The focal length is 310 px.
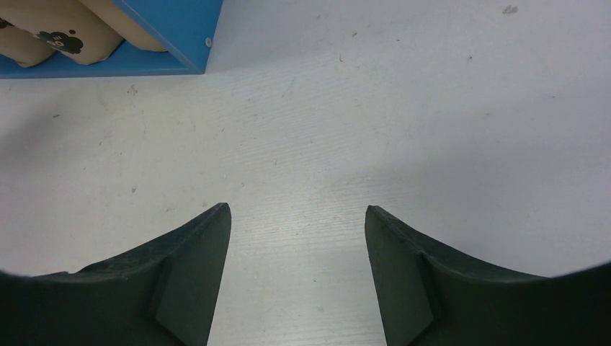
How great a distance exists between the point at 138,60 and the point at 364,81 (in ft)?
0.88

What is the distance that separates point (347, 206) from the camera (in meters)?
0.26

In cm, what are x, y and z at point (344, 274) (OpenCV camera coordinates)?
(3.3, 8.2, 24.9)

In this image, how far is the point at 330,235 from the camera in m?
0.26

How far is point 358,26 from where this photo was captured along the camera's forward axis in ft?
0.99

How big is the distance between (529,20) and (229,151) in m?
0.28

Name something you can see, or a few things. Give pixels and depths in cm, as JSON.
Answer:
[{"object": "tan roll", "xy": [57, 37], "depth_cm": 34.0}]

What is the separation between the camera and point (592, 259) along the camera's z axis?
0.668 feet

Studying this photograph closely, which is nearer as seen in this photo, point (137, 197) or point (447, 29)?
point (447, 29)

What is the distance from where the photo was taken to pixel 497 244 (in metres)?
0.22

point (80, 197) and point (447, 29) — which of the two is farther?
point (80, 197)

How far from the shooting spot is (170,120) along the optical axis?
34.5 centimetres

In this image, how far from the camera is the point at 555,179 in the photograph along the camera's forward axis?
0.724 feet

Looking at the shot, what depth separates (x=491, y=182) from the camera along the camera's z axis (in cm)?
23.3

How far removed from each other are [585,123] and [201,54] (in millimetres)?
349

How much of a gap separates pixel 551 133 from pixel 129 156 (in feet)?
1.31

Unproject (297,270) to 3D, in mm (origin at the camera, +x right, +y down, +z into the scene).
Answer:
(-5, 82, 261)

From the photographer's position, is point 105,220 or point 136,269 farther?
point 105,220
